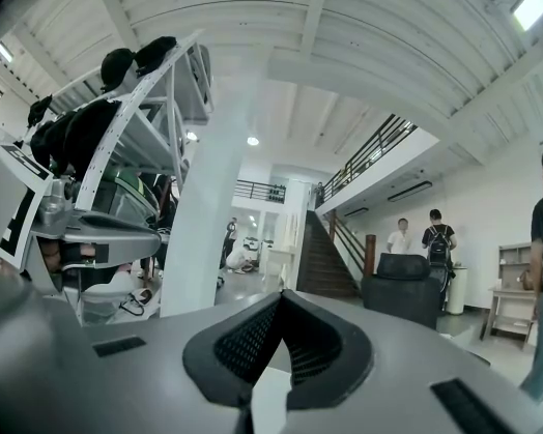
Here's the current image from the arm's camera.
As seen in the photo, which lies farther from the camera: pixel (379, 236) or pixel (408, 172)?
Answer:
Pixel (379, 236).
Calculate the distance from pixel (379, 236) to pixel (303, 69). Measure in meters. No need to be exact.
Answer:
4.2 m.
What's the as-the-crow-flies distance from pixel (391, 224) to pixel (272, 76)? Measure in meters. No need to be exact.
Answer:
4.1 m.
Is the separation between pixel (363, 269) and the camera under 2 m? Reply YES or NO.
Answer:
NO.
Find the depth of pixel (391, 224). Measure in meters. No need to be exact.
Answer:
3.5 m.
